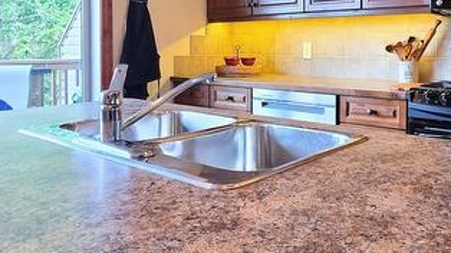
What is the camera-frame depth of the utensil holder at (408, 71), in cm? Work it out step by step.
Edges: (408, 60), (408, 83)
Real size across the view ≈ 14.3 cm
Apparent size = 83 − 60 = 23 px
Focal length ≈ 430 px
Distance from the camera = focal length × real size / apparent size = 430 × 14.3 / 23 = 267.3 cm
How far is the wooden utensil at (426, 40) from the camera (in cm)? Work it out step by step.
Edges: (440, 18), (414, 60)
Real size across the view ≈ 30.6 cm
Apparent size = √((440 − 414)² + (60 − 18)²) = 49 px
Distance from the camera = focal length × real size / apparent size = 430 × 30.6 / 49 = 268.5 cm
